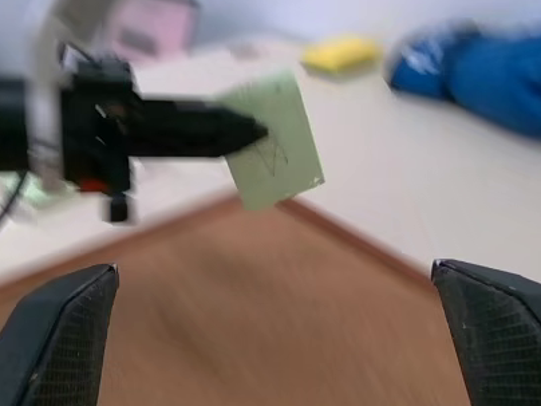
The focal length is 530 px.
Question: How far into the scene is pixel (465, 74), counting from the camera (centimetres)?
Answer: 61.4 cm.

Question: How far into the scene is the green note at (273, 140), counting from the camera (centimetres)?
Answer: 29.0 cm.

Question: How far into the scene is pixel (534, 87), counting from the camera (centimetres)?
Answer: 53.8 cm.

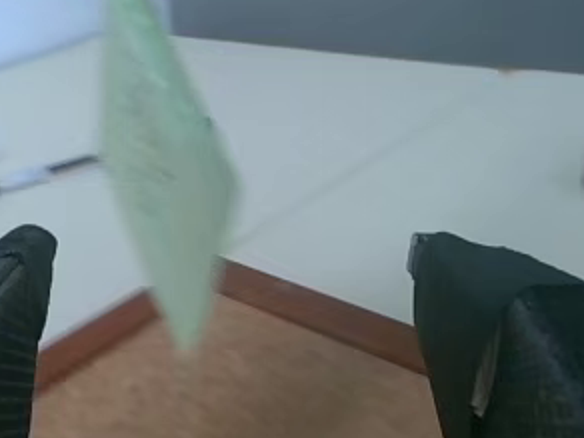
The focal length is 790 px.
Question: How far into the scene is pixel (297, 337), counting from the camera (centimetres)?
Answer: 27.0 cm.

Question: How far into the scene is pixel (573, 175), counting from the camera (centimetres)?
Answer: 41.2 cm.

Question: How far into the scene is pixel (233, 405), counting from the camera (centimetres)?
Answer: 23.6 cm.

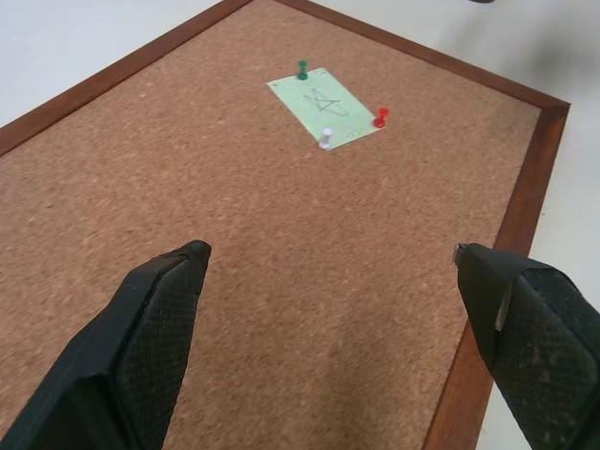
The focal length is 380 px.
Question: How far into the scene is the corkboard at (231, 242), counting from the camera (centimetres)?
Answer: 19.4 cm.

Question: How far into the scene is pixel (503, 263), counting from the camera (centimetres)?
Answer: 8.1 cm.

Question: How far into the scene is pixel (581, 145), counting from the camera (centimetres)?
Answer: 27.2 cm.

